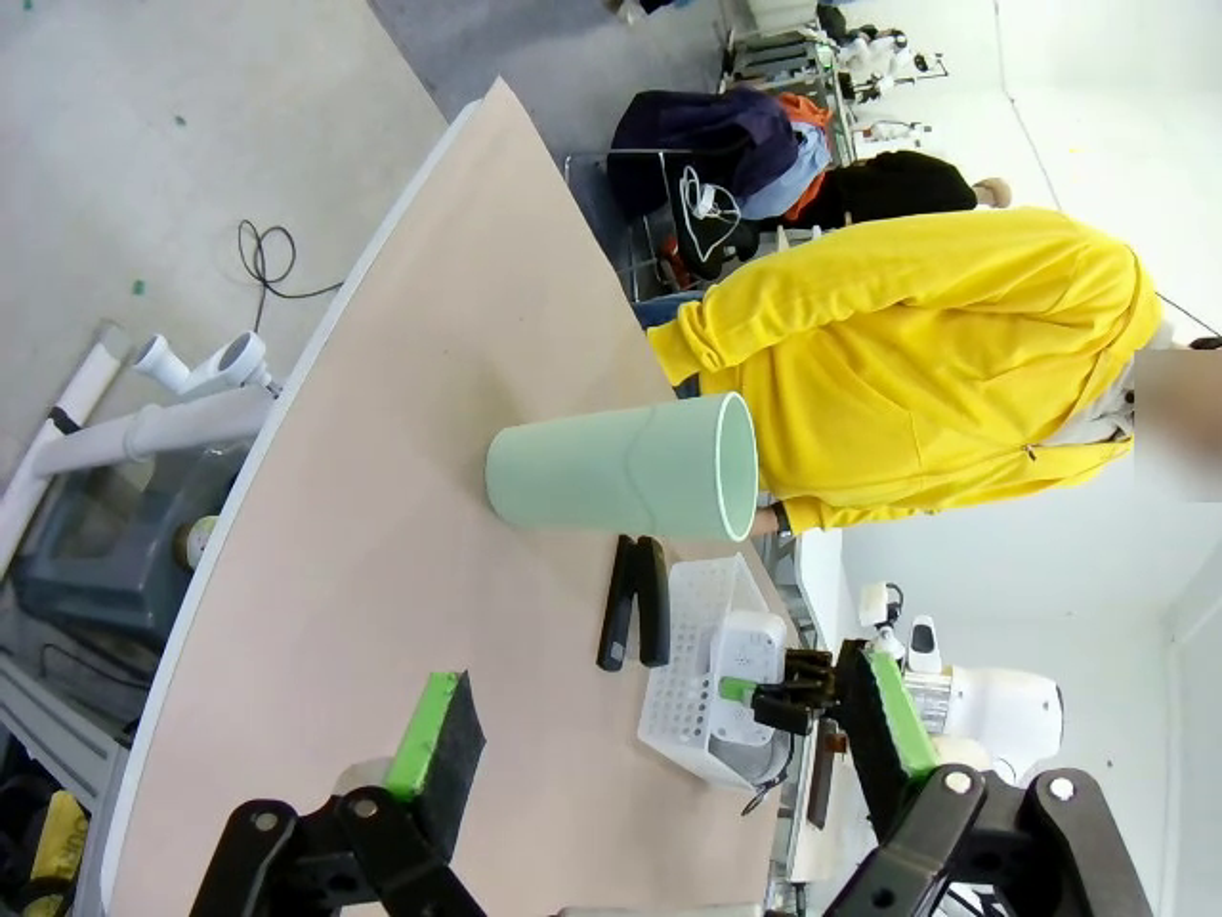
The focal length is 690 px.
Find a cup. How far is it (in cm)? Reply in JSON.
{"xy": [659, 469], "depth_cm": 37.9}
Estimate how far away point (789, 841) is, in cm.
198.9
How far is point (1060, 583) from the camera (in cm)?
302.3
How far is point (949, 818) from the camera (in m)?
0.09
